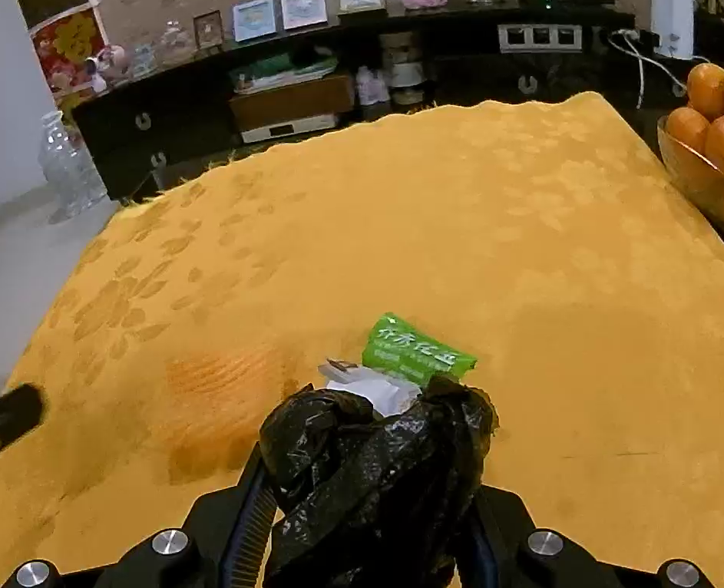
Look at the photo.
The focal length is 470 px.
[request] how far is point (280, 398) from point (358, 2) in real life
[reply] The distance from point (358, 2) to point (280, 398) is 1237 millimeters.
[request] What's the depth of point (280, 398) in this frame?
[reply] The camera sees point (280, 398) at a depth of 250 millimeters.
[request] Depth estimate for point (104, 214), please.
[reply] Point (104, 214) is at a depth of 1576 millimeters.
